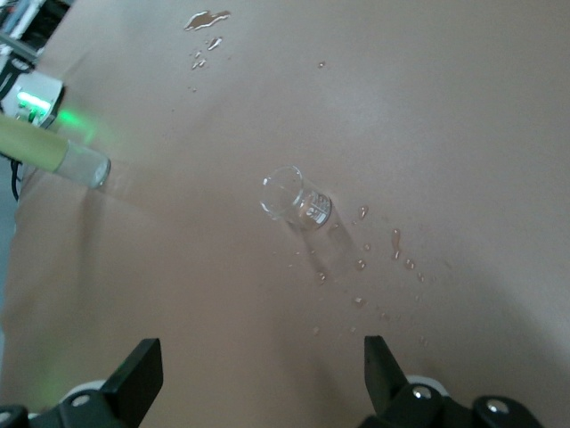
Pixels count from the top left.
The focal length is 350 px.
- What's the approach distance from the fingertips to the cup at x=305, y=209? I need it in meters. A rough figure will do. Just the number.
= 0.22
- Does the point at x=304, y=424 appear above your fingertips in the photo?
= no
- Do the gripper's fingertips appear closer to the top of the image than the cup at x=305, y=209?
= no
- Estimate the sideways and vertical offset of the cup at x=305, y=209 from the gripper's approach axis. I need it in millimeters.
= 33 to the right; 41 up
